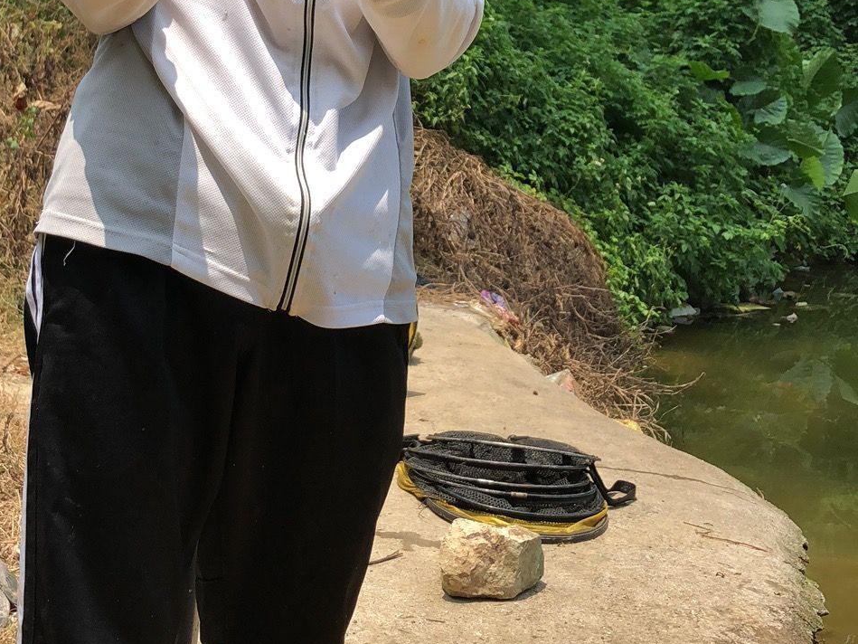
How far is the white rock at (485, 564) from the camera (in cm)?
426.6
